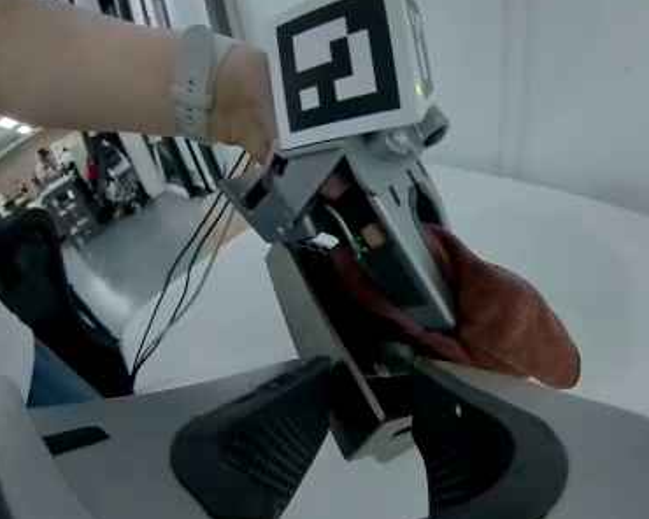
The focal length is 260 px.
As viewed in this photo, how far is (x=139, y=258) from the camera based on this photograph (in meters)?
2.334

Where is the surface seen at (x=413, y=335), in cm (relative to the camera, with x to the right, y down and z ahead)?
(5.2, 4.7, 15.2)

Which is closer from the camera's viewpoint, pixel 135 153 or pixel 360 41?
pixel 360 41

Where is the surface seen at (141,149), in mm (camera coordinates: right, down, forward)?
(-2420, -1344, 2989)

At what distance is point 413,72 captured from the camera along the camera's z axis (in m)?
0.079

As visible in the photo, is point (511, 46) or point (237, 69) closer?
point (237, 69)

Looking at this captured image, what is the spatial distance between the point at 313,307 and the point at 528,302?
0.386 feet

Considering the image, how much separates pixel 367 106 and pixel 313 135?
0.087 ft

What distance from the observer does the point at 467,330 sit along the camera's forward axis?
0.137 metres

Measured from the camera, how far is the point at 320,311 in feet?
0.445

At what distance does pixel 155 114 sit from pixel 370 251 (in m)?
0.160

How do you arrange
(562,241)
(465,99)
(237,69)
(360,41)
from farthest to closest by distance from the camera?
(465,99), (562,241), (237,69), (360,41)

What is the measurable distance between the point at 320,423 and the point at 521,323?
0.113 metres

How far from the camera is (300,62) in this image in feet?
0.314

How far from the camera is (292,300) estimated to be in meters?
0.151

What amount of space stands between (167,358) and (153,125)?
259 millimetres

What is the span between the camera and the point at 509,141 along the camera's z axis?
1.240 feet

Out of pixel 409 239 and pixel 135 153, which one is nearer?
pixel 409 239

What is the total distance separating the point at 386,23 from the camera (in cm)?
7.5

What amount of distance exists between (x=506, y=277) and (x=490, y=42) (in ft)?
1.428

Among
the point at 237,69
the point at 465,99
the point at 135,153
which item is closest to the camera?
the point at 237,69

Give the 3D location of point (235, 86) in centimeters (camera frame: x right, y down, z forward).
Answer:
(-5.2, -9.3, 12.7)

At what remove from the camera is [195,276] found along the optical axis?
15.55 inches
